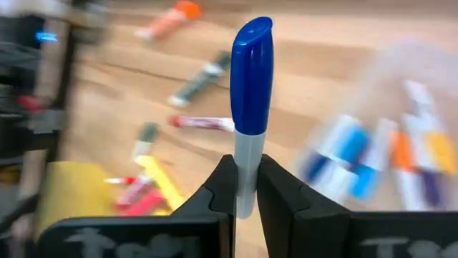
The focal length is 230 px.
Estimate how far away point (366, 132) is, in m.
0.244
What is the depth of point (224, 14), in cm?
34.6
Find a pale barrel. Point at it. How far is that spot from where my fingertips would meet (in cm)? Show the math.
Where the fingertips would meet: at (249, 167), depth ≈ 10.9 cm
Pale barrel: at (250, 85), depth ≈ 7.3 cm
Ahead = object depth - fingertip depth = 7.3 - 10.9 = -3.6 cm
Right of the fingertips ≈ -0.3 cm
Down from the fingertips ≈ -3.2 cm
Total distance = √(ahead² + right² + down²) = √((-3.6)² + (-0.3)² + (-3.2)²) = 4.8 cm
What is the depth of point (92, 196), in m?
0.449
